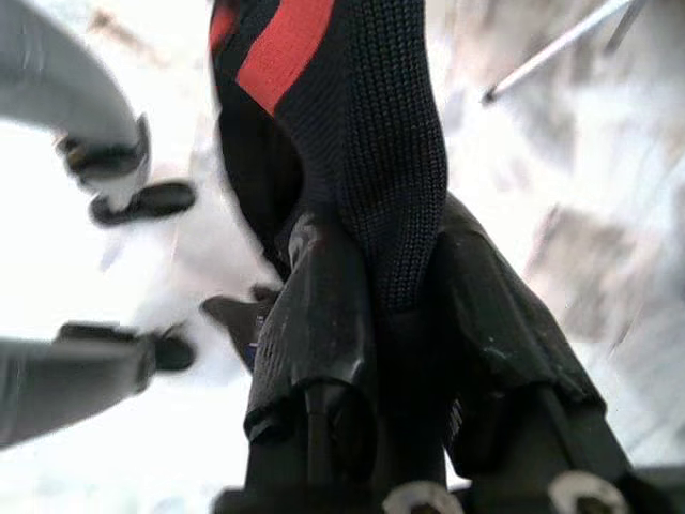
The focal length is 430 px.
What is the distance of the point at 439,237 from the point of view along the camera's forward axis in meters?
0.067

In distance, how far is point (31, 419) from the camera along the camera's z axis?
294 mm

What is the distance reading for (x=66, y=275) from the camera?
30.35 inches

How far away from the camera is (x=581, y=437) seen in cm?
6.6

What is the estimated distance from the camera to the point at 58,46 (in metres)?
0.340

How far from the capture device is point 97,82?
1.278 feet

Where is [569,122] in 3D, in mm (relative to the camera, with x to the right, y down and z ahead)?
(567, -320, 1077)

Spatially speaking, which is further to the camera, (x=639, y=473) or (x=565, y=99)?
(x=565, y=99)

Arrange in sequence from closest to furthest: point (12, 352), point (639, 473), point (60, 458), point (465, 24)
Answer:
1. point (639, 473)
2. point (12, 352)
3. point (60, 458)
4. point (465, 24)

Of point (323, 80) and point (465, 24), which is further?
point (465, 24)

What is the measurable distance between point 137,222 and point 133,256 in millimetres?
66

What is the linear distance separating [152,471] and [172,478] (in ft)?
0.121

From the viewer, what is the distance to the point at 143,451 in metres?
0.760

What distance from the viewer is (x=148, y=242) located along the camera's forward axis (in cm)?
81.0

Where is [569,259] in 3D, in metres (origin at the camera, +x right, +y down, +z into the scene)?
(0.529, 0.021, 1.006)

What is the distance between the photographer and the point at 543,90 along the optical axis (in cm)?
107.7

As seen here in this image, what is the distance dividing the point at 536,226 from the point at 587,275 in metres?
0.167

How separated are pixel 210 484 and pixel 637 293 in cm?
102.6

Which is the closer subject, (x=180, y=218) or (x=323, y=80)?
(x=323, y=80)

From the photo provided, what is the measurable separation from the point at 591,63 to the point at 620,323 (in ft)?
2.201

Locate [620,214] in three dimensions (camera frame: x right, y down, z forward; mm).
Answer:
(682, -89, 1060)

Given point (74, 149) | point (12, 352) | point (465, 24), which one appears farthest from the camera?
point (465, 24)

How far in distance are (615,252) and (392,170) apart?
1.169m
